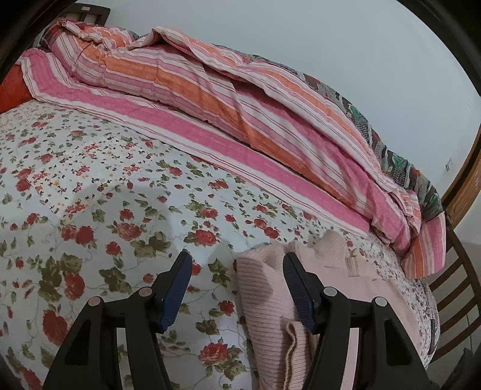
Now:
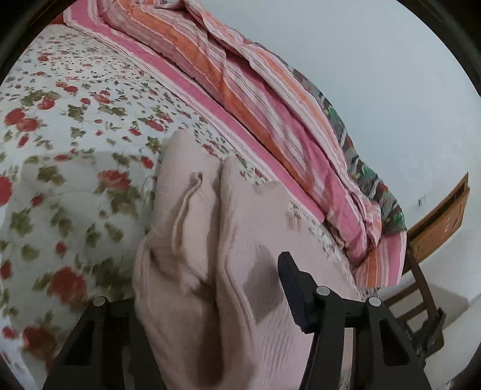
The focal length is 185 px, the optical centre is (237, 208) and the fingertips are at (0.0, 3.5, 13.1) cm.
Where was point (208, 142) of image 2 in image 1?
[256, 211]
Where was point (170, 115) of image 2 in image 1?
[209, 203]
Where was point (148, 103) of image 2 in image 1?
[181, 200]
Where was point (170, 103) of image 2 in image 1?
[200, 176]
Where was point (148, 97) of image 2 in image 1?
[175, 187]
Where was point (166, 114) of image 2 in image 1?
[205, 204]
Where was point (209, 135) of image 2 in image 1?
[253, 198]
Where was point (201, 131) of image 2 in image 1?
[244, 199]
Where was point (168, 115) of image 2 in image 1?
[208, 205]
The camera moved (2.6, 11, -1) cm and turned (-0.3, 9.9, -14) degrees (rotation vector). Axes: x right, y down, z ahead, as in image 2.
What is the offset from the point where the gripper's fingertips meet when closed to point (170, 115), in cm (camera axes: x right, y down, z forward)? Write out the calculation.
Same point in image 1: (209, 203)
Lens distortion: too large to triangulate
Depth ≈ 22.5 cm
Right of the camera ≈ -9.5 cm
Down from the camera ≈ -13.1 cm
Offset = (right, down, depth) - fingertips = (-9.5, -13.1, 22.5) - (0.0, 3.5, 13.1) = (-9.5, -16.6, 9.4) cm
Between the fingers? no
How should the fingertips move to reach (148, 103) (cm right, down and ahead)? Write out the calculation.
Same point in image 1: (181, 200)
Lens distortion: too large to triangulate
Depth ≈ 19.5 cm
Right of the camera ≈ -11.7 cm
Down from the camera ≈ -13.8 cm
Offset = (right, down, depth) - fingertips = (-11.7, -13.8, 19.5) - (0.0, 3.5, 13.1) = (-11.7, -17.3, 6.4) cm
Between the fingers? no
